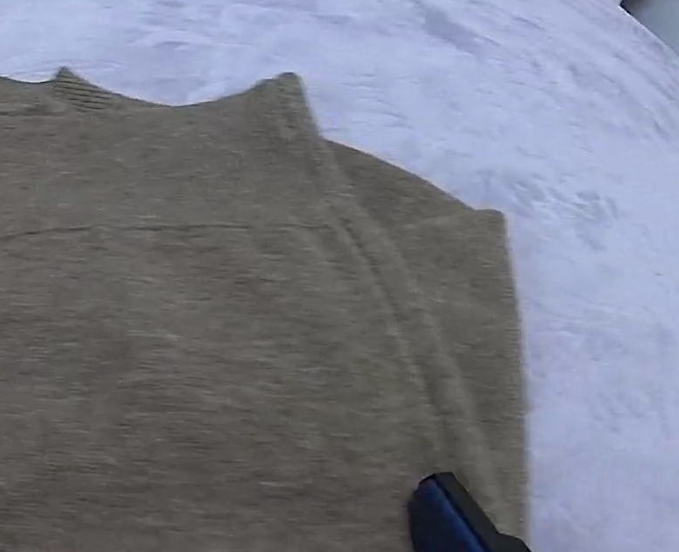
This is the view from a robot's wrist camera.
### Camera-to-bedcover at [597, 151] range?
A. 7 cm
B. 29 cm
C. 15 cm
B. 29 cm

### Could you estimate how far the surface at [380, 79] is from the camera?
A. 7 cm
B. 27 cm
C. 13 cm
D. 3 cm
B. 27 cm

### Find the depth of the garment at [62, 326].
A. 20 cm
B. 12 cm
C. 33 cm
D. 55 cm
B. 12 cm

### Estimate the real-world distance between the garment at [62, 326] and the surface at [289, 521].
A. 7 cm
B. 15 cm
A. 7 cm

### camera to the surface at [39, 272] distance pls
A. 13 cm
B. 7 cm
C. 44 cm
D. 24 cm
A. 13 cm

